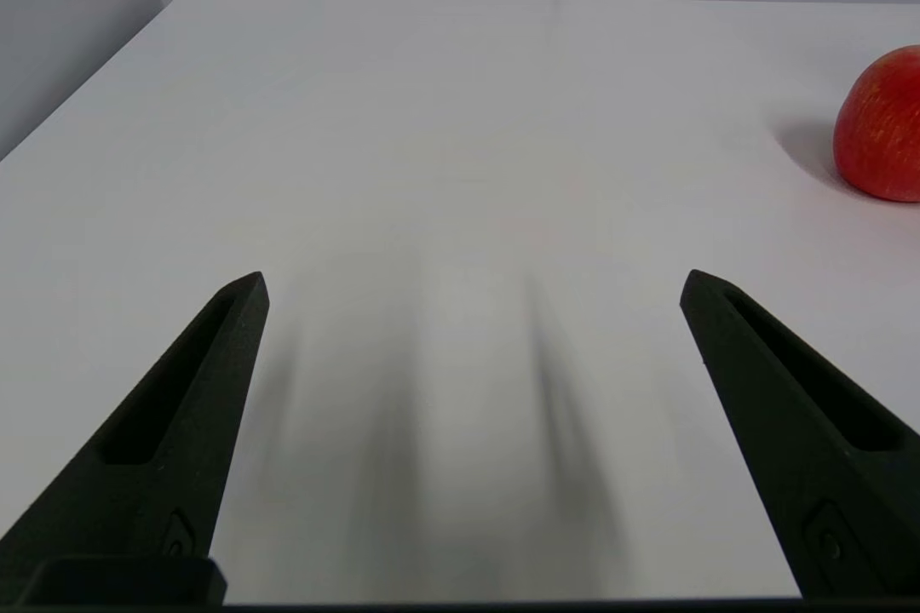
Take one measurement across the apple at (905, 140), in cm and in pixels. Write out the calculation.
Real size ≈ 8.3 cm
Edge pixels: (905, 47), (905, 202)
Apparent size = 202 - 47 = 155 px
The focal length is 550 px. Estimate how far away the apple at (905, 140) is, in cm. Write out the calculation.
Distance from the camera = focal length * real size / apparent size = 550 * 8.3 / 155 = 29.5 cm
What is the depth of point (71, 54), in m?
0.412
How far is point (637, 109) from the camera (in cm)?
38.8
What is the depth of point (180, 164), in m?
0.329
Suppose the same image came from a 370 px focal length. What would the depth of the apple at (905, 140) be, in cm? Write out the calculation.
Distance from the camera = focal length * real size / apparent size = 370 * 8.3 / 155 = 19.8 cm
